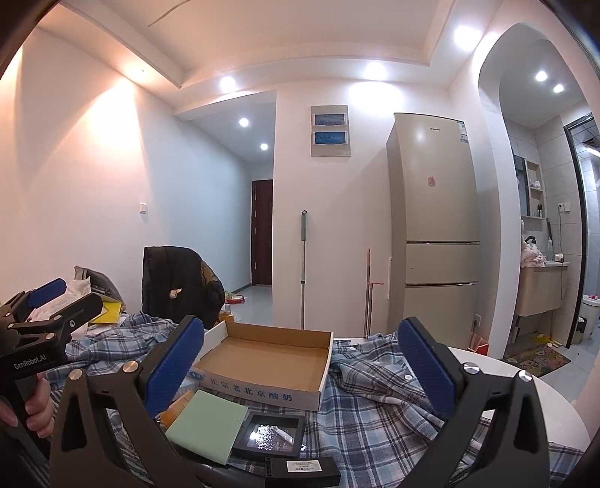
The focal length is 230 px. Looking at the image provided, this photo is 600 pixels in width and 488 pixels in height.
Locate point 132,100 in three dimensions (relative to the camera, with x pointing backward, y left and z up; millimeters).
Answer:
(-1385, 1572, 1417)

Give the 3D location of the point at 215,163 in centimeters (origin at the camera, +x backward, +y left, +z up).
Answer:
(-320.6, 127.9, 134.9)

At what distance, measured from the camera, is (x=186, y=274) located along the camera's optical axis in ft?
4.882

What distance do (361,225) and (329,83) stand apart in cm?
137.9

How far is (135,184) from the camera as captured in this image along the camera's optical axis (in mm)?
1693

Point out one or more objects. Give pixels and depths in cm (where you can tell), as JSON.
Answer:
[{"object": "flat black labelled box", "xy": [304, 467]}, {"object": "empty shallow cardboard box", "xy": [264, 359], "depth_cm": 39.8}, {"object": "black framed case", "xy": [270, 434], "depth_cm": 20.6}, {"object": "plaid cloth", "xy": [375, 405], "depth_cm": 26.0}]

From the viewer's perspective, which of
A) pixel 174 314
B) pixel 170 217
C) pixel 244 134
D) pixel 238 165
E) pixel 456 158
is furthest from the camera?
pixel 238 165

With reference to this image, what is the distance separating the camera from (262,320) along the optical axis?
2.691m

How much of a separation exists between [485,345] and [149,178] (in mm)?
3225

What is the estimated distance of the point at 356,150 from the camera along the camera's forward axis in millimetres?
1721

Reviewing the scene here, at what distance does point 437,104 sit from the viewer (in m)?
1.553

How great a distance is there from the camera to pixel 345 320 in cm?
176.0

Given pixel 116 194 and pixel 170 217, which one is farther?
pixel 170 217

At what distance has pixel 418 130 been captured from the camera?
115.5 centimetres

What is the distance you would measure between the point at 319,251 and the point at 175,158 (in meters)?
1.975

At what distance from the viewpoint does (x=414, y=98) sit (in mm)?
1593

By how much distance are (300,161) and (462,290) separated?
5.106 feet

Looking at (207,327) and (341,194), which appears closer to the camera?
(207,327)
